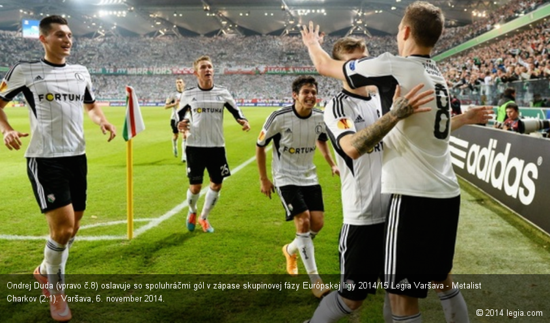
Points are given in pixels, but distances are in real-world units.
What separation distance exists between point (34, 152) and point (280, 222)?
11.8ft

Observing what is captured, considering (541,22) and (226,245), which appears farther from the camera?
(541,22)

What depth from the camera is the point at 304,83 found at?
4160mm

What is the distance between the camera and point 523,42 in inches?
1046

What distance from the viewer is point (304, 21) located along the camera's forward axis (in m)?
60.9

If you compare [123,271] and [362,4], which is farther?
[362,4]

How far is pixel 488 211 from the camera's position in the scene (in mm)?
7098

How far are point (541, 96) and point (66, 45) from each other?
515 inches

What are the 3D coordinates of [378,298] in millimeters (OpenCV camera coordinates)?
(924, 1223, 3963)

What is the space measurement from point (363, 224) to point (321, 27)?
65.2m

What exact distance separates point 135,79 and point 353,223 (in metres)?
67.6

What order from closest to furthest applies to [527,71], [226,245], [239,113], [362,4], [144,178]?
1. [226,245]
2. [239,113]
3. [144,178]
4. [527,71]
5. [362,4]

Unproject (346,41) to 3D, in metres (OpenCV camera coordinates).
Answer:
(0.48, -0.80, 2.95)

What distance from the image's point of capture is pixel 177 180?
9766 mm

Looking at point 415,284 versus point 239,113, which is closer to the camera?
point 415,284

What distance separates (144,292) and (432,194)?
285 cm

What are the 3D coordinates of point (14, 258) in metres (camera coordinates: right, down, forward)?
(-2.89, 1.07, 4.93)

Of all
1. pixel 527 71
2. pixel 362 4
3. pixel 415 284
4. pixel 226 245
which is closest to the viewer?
pixel 415 284

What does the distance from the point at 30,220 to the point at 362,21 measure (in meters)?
61.4

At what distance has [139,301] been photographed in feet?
12.7

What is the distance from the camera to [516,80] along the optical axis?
53.5ft

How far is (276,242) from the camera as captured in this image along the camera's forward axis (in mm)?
5527

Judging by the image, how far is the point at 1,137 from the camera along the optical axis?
18.5 meters
